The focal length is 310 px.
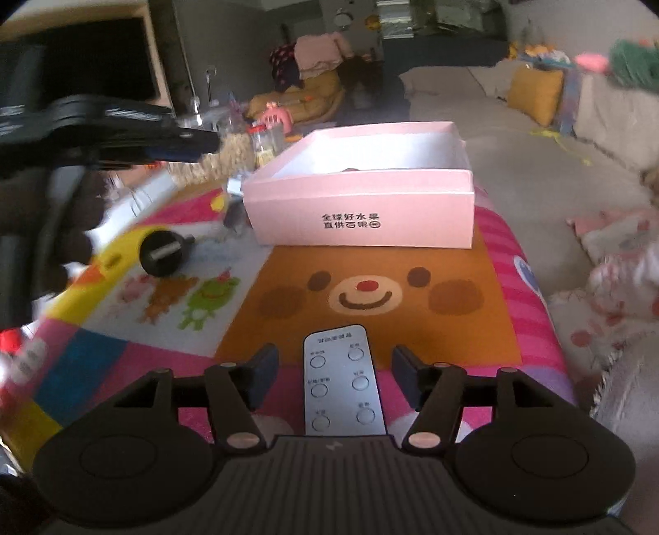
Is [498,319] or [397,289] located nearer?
[498,319]

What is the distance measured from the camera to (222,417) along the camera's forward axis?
0.202 ft

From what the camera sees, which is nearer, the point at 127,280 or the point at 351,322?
the point at 351,322

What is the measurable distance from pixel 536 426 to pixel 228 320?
207mm

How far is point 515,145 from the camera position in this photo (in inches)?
26.56

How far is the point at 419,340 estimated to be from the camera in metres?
0.17

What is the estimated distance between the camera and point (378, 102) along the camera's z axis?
11.133 feet

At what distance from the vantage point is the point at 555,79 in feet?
2.48

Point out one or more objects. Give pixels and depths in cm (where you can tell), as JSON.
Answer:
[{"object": "mat", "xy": [412, 329], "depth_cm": 18.3}, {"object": "grey remote", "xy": [340, 378]}, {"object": "pink box", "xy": [362, 214], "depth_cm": 24.0}]

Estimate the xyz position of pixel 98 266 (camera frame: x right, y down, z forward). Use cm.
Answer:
(-32.6, -1.5, 33.3)

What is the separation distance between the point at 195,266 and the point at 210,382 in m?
0.24

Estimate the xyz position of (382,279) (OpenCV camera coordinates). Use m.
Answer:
(0.036, 0.002, 0.225)

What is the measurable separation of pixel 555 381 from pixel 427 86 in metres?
2.09

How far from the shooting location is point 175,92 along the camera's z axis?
233.9 cm

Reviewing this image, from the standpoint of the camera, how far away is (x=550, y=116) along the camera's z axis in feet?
2.84

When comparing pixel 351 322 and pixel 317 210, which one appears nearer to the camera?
pixel 351 322

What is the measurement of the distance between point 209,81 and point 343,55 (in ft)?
5.79

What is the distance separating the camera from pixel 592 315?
0.22 meters
